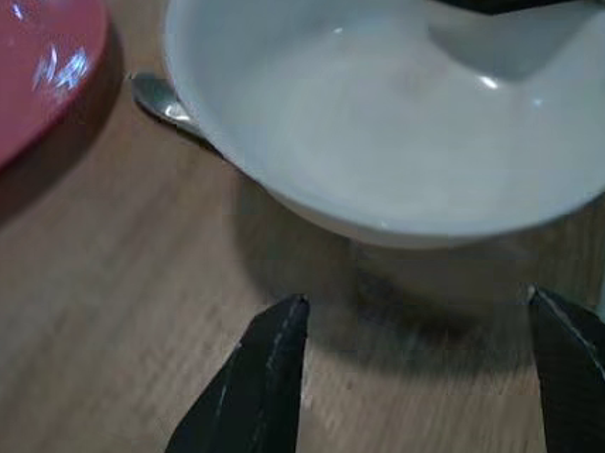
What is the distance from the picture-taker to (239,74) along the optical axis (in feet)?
0.749

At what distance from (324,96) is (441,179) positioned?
0.062 metres

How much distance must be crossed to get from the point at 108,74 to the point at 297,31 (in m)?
0.090

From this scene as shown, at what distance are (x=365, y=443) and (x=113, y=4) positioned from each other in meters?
0.247

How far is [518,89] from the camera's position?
0.785 feet

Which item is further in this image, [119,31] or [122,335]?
[119,31]

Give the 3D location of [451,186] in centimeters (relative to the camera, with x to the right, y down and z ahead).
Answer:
(5.8, -1.5, 22.3)

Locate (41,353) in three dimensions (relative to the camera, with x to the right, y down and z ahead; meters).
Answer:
(-0.086, 0.042, 0.202)

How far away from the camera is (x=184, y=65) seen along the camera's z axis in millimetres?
194

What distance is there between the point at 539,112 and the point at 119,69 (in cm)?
18.6

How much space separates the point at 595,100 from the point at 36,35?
24.1 cm

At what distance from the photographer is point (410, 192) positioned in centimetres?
22.3

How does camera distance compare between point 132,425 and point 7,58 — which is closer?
point 132,425

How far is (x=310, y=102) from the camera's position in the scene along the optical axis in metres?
0.246

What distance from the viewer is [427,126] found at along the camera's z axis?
0.786 feet

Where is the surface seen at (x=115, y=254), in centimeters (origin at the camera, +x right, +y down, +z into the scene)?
(-6.8, 1.0, 22.1)

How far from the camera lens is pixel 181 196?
0.235m

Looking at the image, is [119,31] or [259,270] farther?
[119,31]

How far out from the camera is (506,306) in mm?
204

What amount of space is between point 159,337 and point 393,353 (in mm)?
80

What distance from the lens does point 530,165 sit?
0.708 ft
